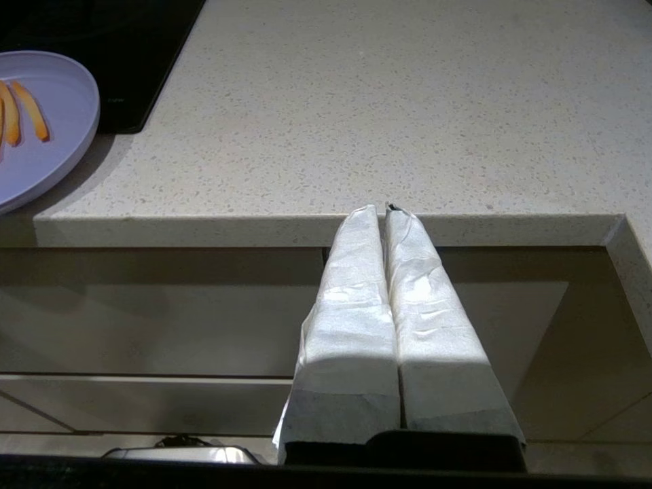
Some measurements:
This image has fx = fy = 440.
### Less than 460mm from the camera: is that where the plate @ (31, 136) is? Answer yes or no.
yes

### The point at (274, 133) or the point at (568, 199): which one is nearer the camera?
the point at (568, 199)

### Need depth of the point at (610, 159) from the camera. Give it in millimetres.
331mm

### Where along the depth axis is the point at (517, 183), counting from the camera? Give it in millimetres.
319mm

